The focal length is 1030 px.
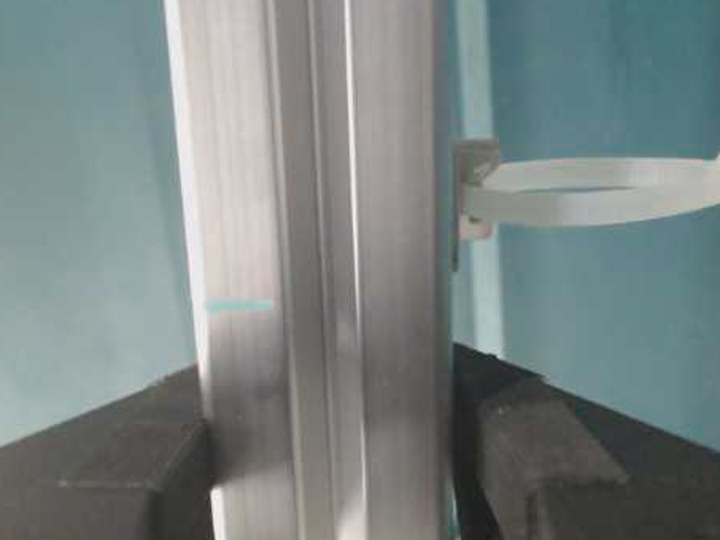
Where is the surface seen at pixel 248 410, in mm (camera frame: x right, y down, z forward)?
(-13, 17, 121)

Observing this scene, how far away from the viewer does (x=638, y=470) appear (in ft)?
0.30

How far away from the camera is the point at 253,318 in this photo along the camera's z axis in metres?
0.12

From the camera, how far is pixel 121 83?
0.46 meters

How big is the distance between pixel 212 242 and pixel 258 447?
2.5cm

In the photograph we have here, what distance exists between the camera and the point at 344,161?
0.383ft

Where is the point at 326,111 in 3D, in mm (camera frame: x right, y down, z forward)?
(-4, -18, 117)

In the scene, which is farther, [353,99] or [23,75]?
[23,75]

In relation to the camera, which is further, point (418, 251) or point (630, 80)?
point (630, 80)

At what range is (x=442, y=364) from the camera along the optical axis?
0.401ft

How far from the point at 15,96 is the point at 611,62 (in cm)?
25.9

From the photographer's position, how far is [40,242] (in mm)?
484

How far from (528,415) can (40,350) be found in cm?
43.2

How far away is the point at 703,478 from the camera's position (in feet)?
0.29

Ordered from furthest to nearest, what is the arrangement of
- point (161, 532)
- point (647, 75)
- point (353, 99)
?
1. point (647, 75)
2. point (353, 99)
3. point (161, 532)

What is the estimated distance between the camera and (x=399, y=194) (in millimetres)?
117

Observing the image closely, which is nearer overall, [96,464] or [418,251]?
[96,464]

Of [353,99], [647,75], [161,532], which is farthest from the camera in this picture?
[647,75]

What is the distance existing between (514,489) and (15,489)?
0.150 feet

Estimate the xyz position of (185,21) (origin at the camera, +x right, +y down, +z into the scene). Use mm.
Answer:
(-19, -27, 112)

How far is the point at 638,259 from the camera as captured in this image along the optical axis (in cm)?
45.4

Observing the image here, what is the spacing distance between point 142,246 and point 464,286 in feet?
0.49
